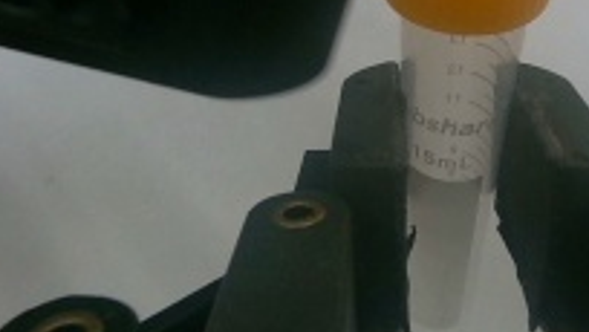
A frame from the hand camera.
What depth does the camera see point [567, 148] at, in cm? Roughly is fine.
7 centimetres.
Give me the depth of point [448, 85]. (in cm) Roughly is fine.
7 centimetres.
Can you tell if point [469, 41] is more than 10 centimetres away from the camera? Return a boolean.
False
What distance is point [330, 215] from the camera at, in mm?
68 millimetres.
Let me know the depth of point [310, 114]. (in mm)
229 millimetres.
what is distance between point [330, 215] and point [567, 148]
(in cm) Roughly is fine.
3 centimetres.
